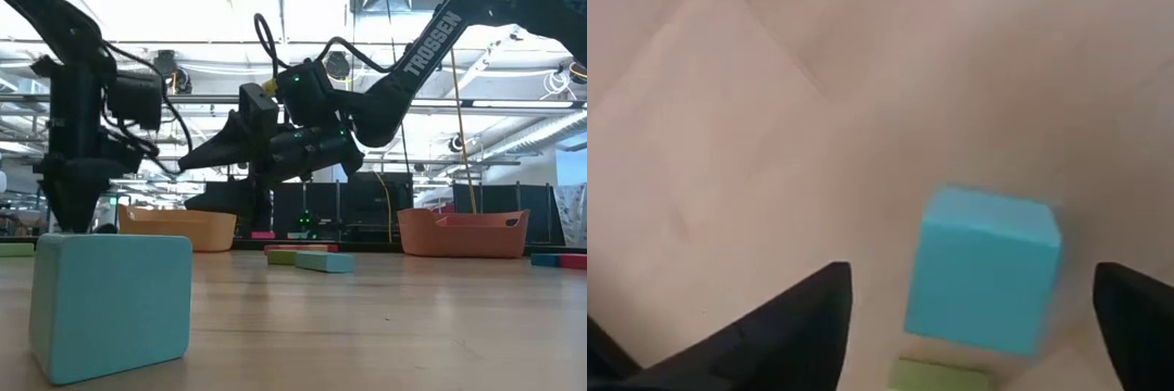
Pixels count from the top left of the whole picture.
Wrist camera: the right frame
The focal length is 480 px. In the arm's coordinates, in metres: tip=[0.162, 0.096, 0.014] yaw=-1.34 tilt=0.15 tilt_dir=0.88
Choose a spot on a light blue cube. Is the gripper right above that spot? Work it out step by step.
Light blue cube: pixel (984, 268)
Going straight down, the gripper lands at: (969, 290)
Error right in the picture ≈ 0.003 m
Error up in the picture ≈ 0.008 m
Picture right, in the arm's axes = (cos(yaw), sin(yaw)) = (cos(-1.34), sin(-1.34)) = (0.229, -0.973)
Picture up, in the arm's axes = (-sin(yaw), cos(yaw)) = (0.973, 0.229)
Move = error right × picture right + error up × picture up = 0.003 × (0.229, -0.973) + 0.008 × (0.973, 0.229) = (0.008, -0.001) m
New position = tip + move = (0.162, 0.096) + (0.008, -0.001) = (0.170, 0.095) m
Length of the move = √(0.008² + (-0.001)²) = 0.008 m
Lined up (within 0.02 m)? 0.008 < 0.02, so yes
